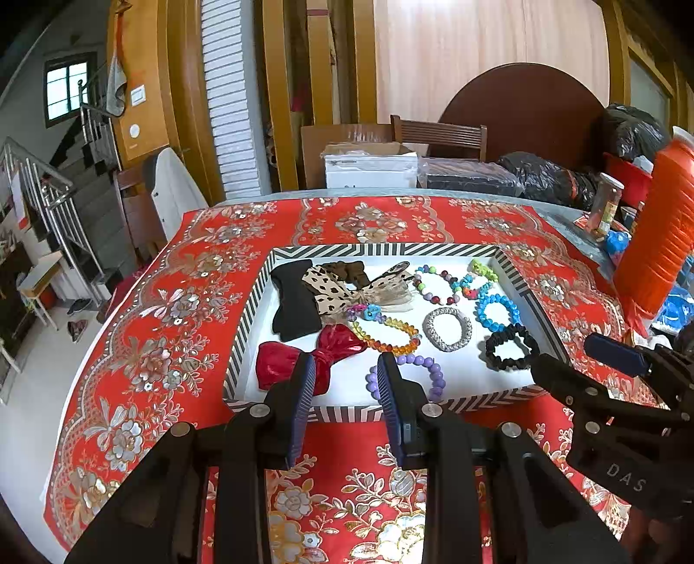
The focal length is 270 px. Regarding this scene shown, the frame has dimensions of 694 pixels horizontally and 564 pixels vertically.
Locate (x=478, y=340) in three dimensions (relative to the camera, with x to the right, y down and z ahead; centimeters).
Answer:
(14.5, 5.4, 26.8)

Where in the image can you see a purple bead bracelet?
[433,373]

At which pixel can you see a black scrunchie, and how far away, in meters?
[509, 348], 0.255 meters

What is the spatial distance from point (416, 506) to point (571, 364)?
0.199m

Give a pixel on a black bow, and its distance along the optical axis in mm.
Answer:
[292, 303], 279 mm

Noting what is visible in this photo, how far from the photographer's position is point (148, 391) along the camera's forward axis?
0.225 m

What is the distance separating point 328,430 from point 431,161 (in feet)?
2.692

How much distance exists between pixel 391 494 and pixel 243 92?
48.62 inches

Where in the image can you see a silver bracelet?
(446,329)

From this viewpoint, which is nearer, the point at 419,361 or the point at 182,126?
the point at 419,361

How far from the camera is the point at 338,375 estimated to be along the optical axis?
246mm

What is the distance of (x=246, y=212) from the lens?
548 mm

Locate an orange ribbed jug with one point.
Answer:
[658, 234]

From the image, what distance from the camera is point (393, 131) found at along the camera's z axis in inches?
32.65

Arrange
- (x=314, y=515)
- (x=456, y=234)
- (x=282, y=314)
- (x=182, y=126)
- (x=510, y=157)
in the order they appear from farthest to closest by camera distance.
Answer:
(x=182, y=126) → (x=510, y=157) → (x=456, y=234) → (x=282, y=314) → (x=314, y=515)

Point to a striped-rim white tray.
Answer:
(511,261)

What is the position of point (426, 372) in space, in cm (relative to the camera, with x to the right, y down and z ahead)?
(7.7, 7.8, 24.4)

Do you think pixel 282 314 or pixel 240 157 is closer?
pixel 282 314

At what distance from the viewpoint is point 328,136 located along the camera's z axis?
0.910m

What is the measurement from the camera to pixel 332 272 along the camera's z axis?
1.102ft

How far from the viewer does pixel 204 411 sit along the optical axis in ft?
0.703

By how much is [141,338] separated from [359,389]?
30.0 centimetres

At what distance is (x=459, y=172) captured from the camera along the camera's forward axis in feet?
2.199
